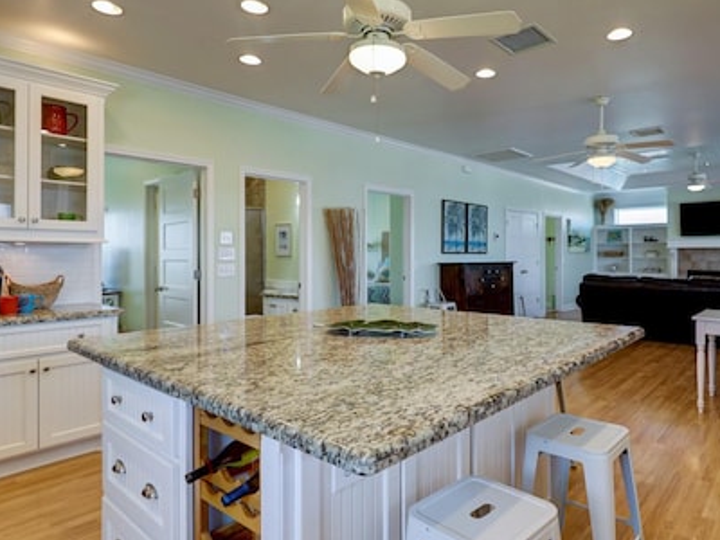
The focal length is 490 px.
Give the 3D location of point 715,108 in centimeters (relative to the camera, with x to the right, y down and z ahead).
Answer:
(336, -152, 425)

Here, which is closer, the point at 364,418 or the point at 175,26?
the point at 364,418

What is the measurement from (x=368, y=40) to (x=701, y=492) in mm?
2723

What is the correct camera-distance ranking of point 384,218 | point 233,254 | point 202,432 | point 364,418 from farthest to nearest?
point 384,218 > point 233,254 > point 202,432 > point 364,418

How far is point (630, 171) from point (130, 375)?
30.7 ft

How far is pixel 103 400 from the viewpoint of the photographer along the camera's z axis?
1.88m

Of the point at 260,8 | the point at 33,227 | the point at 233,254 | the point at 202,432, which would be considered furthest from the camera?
the point at 233,254

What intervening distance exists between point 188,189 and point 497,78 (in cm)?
269

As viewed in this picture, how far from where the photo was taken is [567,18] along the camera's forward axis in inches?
104

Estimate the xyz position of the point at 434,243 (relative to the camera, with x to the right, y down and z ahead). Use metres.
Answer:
(1.00, -0.35, 6.35)

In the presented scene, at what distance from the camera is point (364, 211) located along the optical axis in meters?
5.37

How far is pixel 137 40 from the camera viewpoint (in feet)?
10.4

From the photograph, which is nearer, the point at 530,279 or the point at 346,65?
the point at 346,65

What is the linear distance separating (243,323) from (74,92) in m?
2.02

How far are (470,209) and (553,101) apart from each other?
279 centimetres

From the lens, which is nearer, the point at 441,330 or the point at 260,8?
the point at 441,330

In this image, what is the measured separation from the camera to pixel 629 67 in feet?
10.8

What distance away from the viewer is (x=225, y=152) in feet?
14.1

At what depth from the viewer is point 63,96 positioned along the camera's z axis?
3.22m

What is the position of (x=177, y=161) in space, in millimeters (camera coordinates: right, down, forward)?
(-1393, -857, 3984)

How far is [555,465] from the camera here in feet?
6.53

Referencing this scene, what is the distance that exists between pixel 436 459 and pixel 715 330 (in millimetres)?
3195

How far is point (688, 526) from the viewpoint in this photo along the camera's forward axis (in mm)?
2123
